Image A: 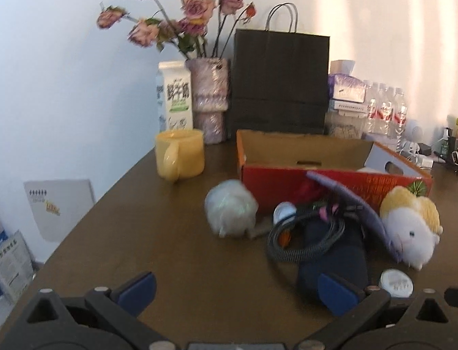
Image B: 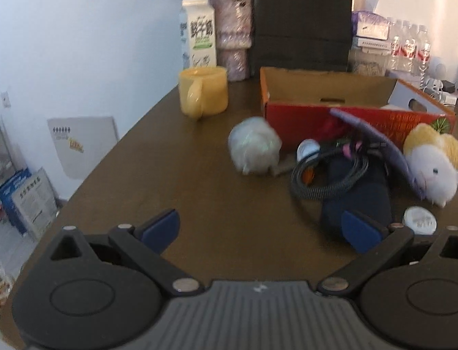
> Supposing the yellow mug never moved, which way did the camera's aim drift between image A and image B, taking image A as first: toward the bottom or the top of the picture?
The bottom
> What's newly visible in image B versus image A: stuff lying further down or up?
Down
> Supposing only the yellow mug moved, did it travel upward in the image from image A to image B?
Yes
